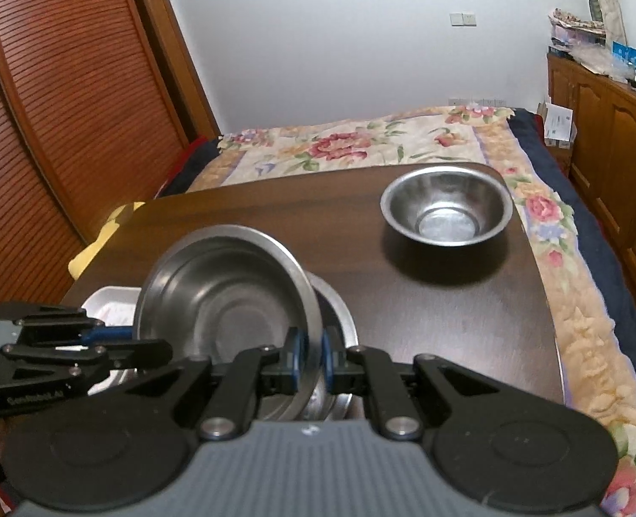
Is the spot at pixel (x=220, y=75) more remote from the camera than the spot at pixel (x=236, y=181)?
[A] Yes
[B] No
A

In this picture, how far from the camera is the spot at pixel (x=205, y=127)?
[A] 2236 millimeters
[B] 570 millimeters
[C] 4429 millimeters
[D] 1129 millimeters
A

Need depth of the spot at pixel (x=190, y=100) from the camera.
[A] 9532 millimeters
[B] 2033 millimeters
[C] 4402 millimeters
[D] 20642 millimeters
B

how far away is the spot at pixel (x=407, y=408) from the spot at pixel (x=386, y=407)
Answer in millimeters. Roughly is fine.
5 millimeters.

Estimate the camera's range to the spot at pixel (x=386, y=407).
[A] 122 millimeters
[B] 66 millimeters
B

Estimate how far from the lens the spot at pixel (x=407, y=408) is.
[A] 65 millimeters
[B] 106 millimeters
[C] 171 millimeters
A

